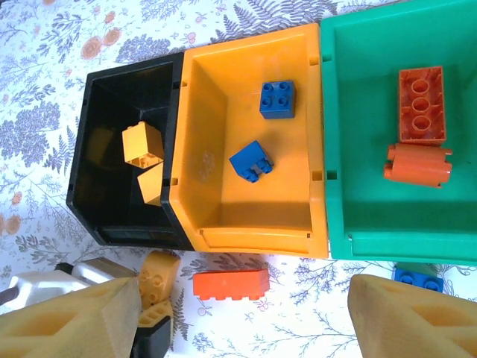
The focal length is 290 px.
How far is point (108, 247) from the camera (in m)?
0.35
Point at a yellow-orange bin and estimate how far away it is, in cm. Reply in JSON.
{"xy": [253, 239], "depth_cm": 24.2}
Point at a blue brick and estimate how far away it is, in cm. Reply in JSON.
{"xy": [417, 277], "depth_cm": 21.5}
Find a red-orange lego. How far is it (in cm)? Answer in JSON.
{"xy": [231, 284], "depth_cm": 25.3}
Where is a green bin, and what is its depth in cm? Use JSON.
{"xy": [358, 149], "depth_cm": 26.5}
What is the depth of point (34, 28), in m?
0.51
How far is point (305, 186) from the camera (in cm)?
27.5
